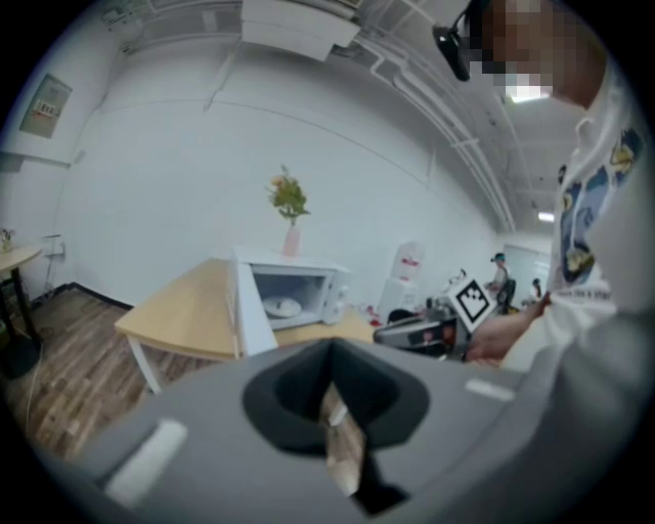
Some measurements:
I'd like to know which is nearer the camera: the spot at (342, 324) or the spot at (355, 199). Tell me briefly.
The spot at (342, 324), it seems.
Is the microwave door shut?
No, it's open.
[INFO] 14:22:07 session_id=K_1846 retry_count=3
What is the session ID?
K_1846
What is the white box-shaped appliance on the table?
It is a microwave oven.
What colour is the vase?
The vase is pink.
